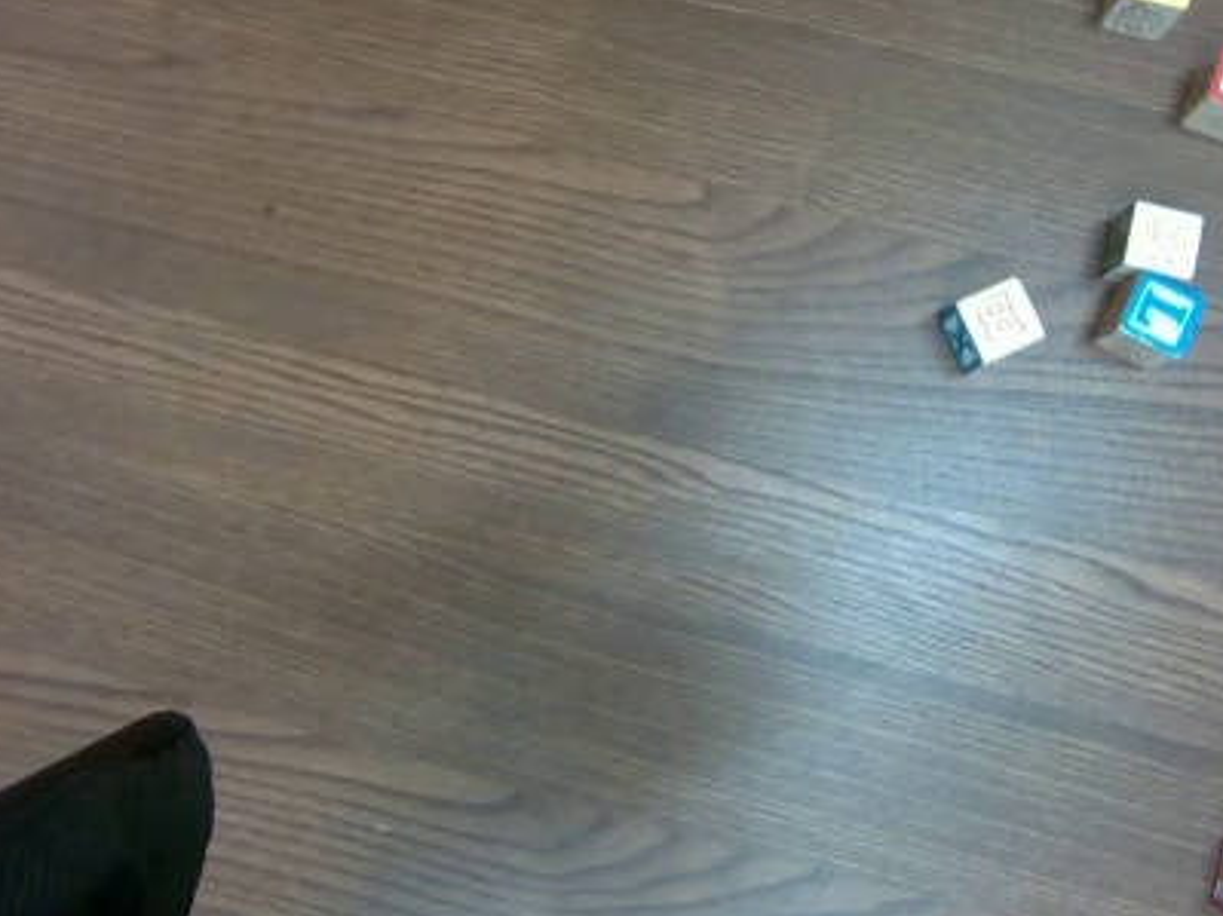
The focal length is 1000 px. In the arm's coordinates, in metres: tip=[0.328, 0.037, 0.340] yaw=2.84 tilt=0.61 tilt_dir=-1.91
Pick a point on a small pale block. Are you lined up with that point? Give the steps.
Small pale block: at (988, 326)
Going straight down, the gripper lands at: (693, 618)
Gap right in the image ≈ 0.126 m
Gap up in the image ≈ 0.125 m
Image right, in the arm's axes = (cos(yaw), sin(yaw)) = (cos(2.84), sin(2.84)) = (-0.955, 0.297)
Image up, in the arm's axes = (-sin(yaw), cos(yaw)) = (-0.297, -0.955)
Move = gap right × image right + gap up × image up = 0.126 × (-0.955, 0.297) + 0.125 × (-0.297, -0.955) = (-0.157, -0.082) m
Goal = tip + move = (0.328, 0.037) + (-0.157, -0.082) = (0.171, -0.045) m
Distance to move = √((-0.157)² + (-0.082)²) = 0.177 m
Lined up (within 0.02 m)? 0.177 ≥ 0.02, so no
